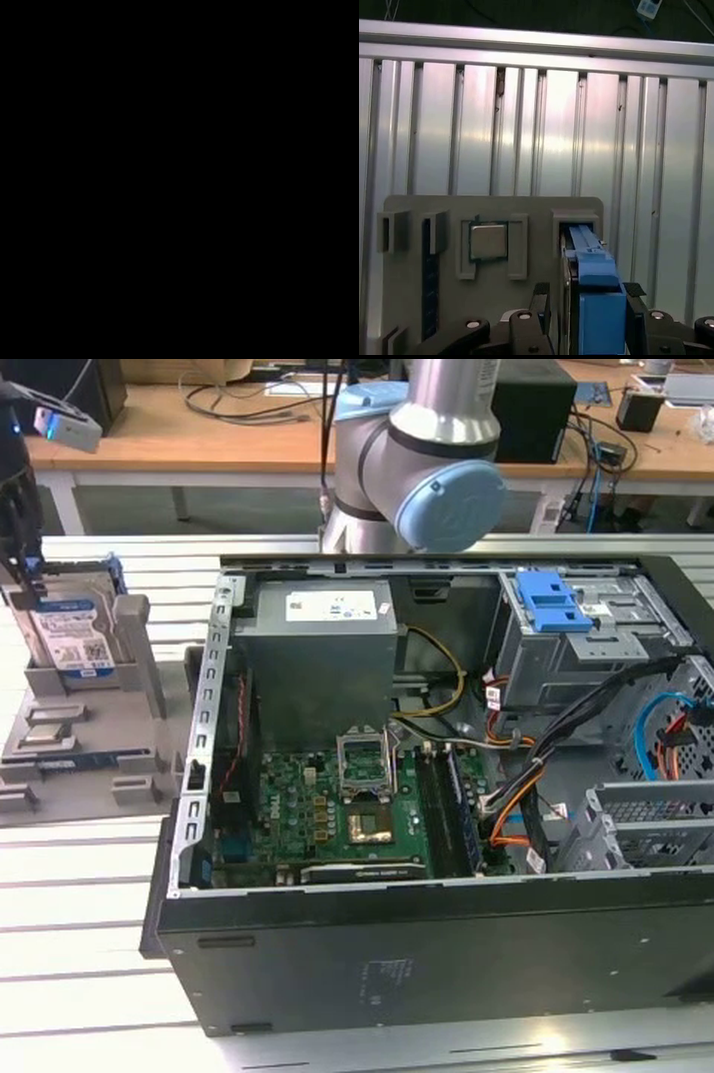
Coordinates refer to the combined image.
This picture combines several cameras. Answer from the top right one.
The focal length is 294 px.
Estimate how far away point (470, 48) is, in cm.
28.6
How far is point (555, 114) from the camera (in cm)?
28.6
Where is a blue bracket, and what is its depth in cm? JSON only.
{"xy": [597, 297], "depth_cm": 12.4}
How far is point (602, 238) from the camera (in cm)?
28.4
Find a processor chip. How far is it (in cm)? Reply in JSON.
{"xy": [487, 241], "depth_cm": 26.6}
